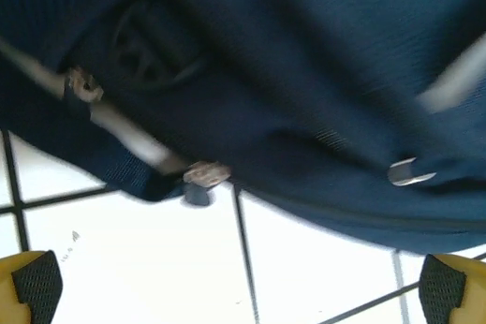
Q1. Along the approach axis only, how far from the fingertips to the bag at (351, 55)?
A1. 4.4 cm.

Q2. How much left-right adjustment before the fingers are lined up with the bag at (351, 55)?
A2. Right by 3.4 cm.

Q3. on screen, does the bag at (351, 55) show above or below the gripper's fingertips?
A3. Above.

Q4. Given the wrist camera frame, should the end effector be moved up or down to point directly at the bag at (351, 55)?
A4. Up.

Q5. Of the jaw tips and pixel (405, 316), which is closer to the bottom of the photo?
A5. Pixel (405, 316).

